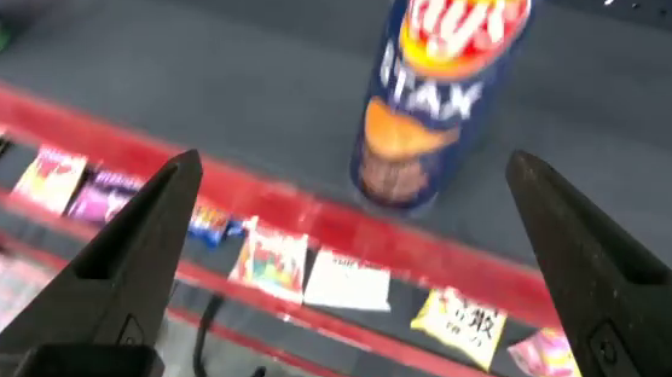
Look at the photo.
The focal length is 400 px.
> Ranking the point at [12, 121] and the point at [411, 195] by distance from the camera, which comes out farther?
point at [12, 121]
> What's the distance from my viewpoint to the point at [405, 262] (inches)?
11.6
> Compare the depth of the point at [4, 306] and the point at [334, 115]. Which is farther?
point at [4, 306]
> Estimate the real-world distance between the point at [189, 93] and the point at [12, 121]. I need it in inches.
6.2
